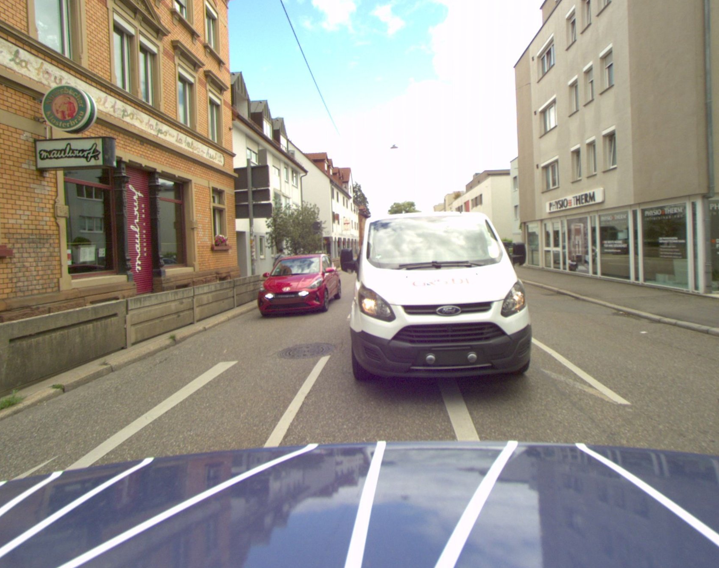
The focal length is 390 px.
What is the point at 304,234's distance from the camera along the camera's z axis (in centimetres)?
2664

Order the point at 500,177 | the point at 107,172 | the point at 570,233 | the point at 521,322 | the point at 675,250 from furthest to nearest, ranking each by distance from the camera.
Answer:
1. the point at 500,177
2. the point at 570,233
3. the point at 675,250
4. the point at 107,172
5. the point at 521,322

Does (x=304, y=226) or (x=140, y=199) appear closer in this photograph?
(x=140, y=199)

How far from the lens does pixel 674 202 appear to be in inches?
386

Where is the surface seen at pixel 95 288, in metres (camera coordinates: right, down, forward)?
(-5.33, 0.04, 8.26)

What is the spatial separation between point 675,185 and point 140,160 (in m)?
13.7

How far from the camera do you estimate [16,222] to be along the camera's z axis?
6.58m

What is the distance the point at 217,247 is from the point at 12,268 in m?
7.06

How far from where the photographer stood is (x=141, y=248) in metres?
10.0

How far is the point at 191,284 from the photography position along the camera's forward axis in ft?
38.7

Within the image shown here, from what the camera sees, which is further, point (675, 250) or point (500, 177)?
point (500, 177)

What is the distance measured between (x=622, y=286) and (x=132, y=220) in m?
13.9

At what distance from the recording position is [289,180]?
30202mm

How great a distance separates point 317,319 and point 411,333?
5.99 metres

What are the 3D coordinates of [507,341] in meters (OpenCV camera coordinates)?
(1.38, 0.52, 3.56)

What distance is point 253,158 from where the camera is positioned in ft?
74.8

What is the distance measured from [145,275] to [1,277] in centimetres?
381

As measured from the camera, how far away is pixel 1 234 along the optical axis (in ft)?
20.8

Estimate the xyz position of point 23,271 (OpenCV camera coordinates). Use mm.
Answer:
(-5482, -244, 6718)

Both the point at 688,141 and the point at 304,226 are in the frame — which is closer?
the point at 688,141

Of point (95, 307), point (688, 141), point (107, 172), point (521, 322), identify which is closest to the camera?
point (521, 322)

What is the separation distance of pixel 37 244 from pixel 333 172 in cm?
4290

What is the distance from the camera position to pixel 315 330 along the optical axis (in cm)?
836
